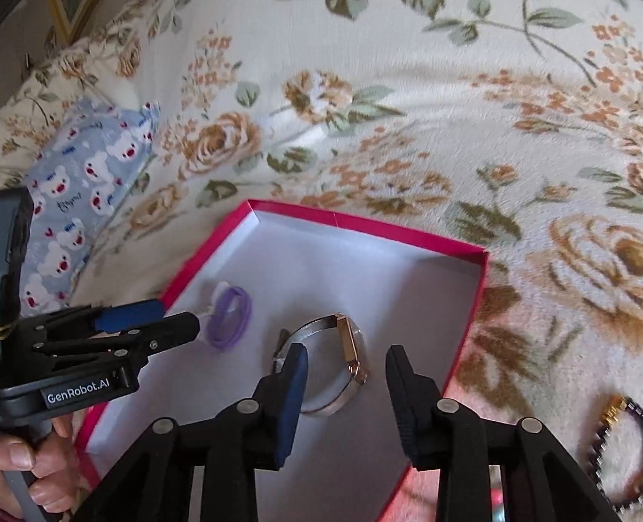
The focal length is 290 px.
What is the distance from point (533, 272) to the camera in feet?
0.499

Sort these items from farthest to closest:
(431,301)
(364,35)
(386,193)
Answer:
(364,35), (386,193), (431,301)

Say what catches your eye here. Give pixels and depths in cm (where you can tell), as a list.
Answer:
- dark beaded bracelet [628,455]
- wristwatch [337,363]: 16.3 cm
- blue bear-print cloth [79,189]

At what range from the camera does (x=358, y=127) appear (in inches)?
13.33

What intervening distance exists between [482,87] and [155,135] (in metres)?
0.620

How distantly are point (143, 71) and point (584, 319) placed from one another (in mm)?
818

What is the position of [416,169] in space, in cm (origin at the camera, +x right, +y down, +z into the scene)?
(9.0, -9.0, 25.9)

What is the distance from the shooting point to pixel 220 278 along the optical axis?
0.785ft

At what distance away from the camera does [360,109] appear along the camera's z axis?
34.6cm

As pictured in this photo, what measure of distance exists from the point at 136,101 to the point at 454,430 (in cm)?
81.7

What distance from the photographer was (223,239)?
0.818 feet

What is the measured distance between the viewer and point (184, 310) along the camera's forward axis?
22.6cm

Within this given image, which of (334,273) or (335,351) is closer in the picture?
(335,351)

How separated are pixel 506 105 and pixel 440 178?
0.541 ft

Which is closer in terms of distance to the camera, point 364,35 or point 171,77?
point 364,35

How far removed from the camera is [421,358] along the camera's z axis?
0.148 metres

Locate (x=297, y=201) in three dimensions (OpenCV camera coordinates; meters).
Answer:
(-0.025, -0.061, 0.294)

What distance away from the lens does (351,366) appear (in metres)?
0.141
